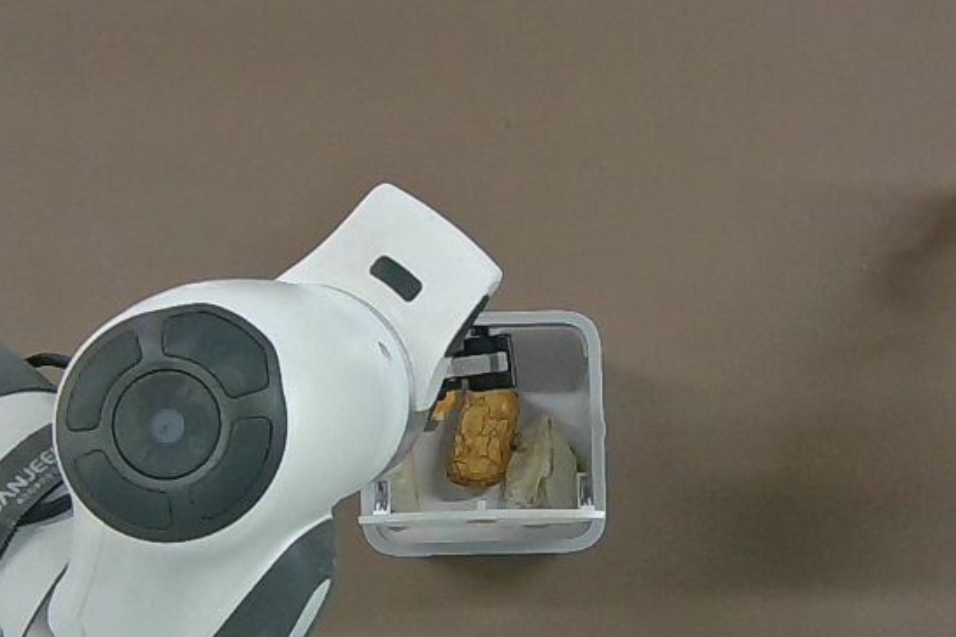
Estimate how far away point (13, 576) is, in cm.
39.0
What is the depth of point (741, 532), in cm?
84.6
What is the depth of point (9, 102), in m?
0.880
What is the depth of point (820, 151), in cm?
87.9
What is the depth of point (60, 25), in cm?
88.6
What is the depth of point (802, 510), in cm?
84.5
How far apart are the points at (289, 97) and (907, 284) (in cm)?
47.1
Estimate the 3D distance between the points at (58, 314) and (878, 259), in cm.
59.4
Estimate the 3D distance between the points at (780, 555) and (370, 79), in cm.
45.3
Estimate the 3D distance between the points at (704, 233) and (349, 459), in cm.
53.6
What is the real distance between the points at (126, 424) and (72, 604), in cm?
7.1
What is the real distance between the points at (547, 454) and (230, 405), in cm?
47.2
